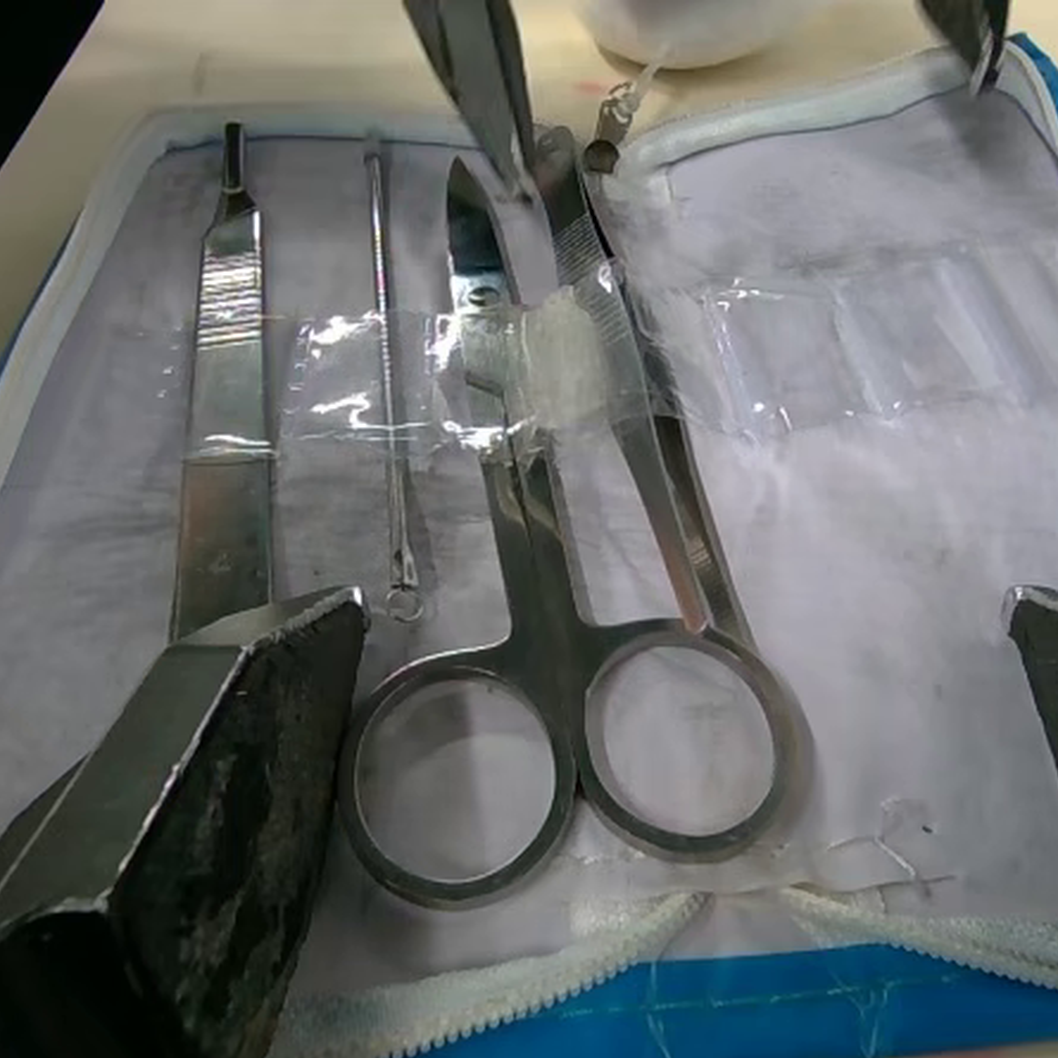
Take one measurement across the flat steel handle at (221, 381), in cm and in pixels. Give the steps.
True size ≈ 1.0 cm
Edge pixels: (191, 379), (267, 384)
Size in pixels = sqrt((267 - 191)^2 + (384 - 379)^2) = 76 px
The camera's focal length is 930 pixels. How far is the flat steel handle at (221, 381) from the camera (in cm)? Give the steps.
Depth = focal length * true size / size in pixels = 930 * 1.0 / 76 = 12.2 cm
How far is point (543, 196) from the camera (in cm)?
15.0
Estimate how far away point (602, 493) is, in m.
0.113
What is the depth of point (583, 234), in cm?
14.0
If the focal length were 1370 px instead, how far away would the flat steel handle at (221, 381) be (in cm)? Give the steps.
Depth = focal length * true size / size in pixels = 1370 * 1.0 / 76 = 18.0 cm
